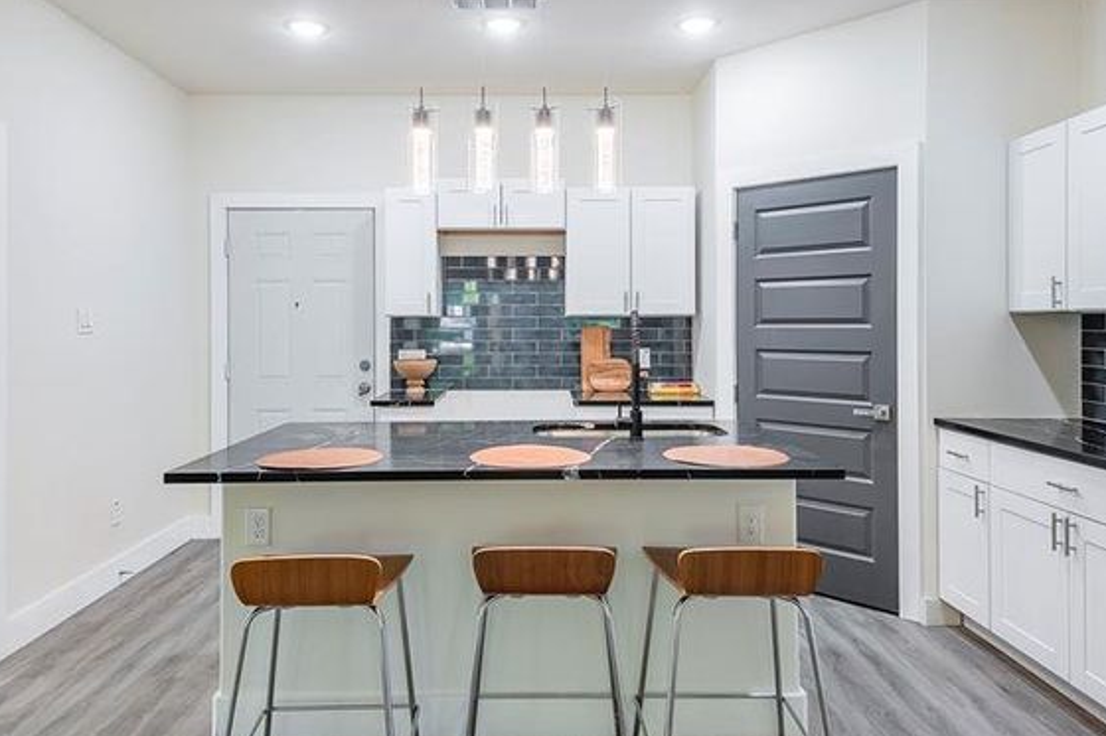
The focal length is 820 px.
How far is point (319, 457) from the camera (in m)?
2.535
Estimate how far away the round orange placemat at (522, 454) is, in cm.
253.9
